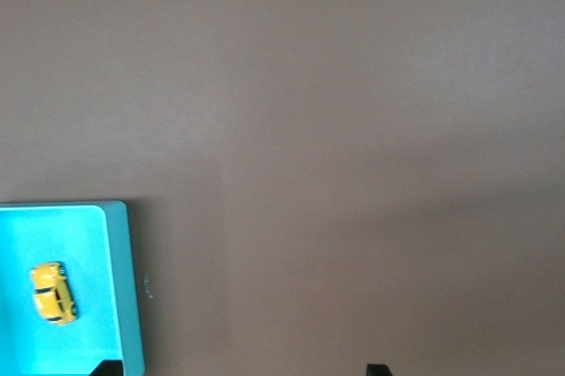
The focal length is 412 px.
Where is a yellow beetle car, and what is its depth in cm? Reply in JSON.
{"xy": [52, 293], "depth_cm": 64.0}
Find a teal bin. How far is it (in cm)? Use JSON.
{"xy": [130, 291], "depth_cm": 63.6}
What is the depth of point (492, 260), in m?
0.647
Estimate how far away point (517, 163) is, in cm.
61.3
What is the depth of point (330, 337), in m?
0.682
